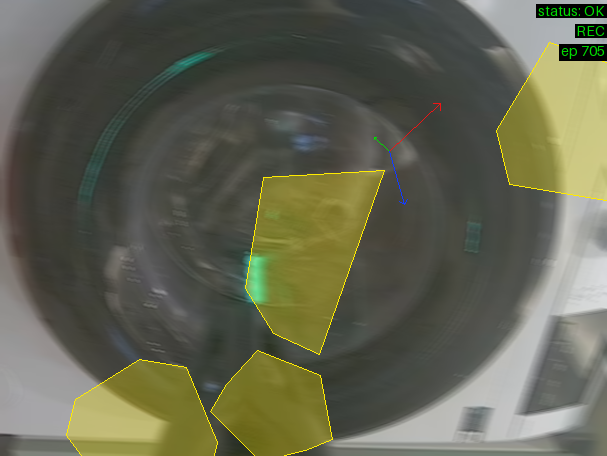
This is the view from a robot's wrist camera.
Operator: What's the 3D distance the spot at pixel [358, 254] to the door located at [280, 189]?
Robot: 10.6cm
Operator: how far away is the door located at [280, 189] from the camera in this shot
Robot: 51.4cm
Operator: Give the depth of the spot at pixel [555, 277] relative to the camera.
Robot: 53.2cm
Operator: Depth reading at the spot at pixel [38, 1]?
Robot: 40.3cm
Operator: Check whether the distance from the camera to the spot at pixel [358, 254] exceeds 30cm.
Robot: yes
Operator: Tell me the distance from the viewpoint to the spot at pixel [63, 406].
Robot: 63.9cm
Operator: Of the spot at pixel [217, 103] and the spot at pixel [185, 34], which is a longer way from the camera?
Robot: the spot at pixel [217, 103]
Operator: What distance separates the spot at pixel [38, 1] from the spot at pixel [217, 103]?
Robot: 15.9cm
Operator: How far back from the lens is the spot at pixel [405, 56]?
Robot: 40.4cm
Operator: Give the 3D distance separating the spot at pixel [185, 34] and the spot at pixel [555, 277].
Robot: 40.8cm
